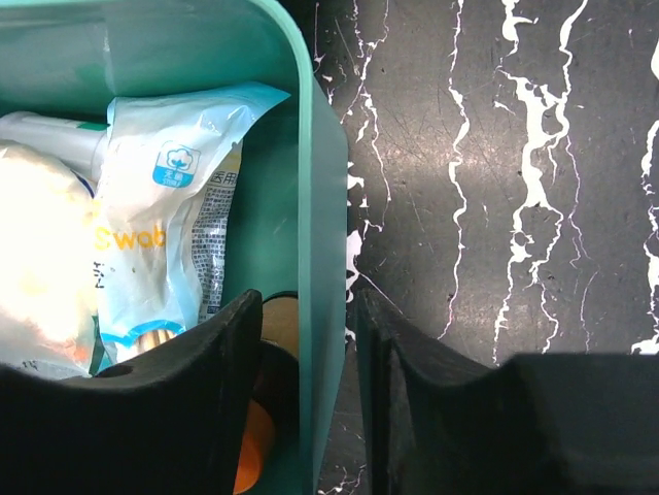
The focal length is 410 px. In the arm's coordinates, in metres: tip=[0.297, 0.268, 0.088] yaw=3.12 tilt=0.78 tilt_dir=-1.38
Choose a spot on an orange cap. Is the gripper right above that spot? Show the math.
Orange cap: at (259, 427)
Where the gripper would land: (338, 266)
Gap right in the picture ≈ -0.005 m
Gap up in the picture ≈ -0.029 m
Picture right, in the arm's axes = (cos(yaw), sin(yaw)) = (cos(3.12), sin(3.12)) = (-1.000, 0.022)
Picture up, in the arm's axes = (-sin(yaw), cos(yaw)) = (-0.022, -1.000)
Move = gap right × picture right + gap up × picture up = -0.005 × (-1.000, 0.022) + (-0.029) × (-0.022, -1.000) = (0.006, 0.029) m
New position = tip + move = (0.297, 0.268) + (0.006, 0.029) = (0.303, 0.297) m
Distance to move = √(0.006² + 0.029²) = 0.030 m
Lined up (within 0.02 m)? 0.030 ≥ 0.02, so no
